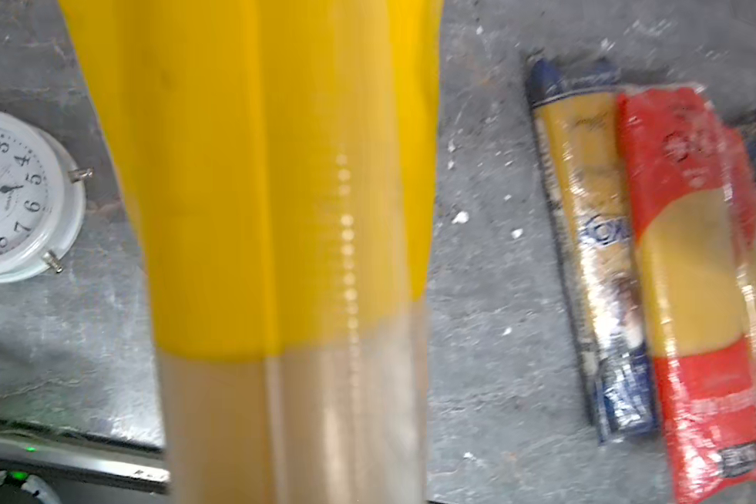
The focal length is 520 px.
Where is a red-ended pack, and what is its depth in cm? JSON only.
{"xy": [697, 319], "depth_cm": 38.0}
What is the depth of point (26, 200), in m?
0.272
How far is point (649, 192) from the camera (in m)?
0.385
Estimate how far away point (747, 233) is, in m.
0.410
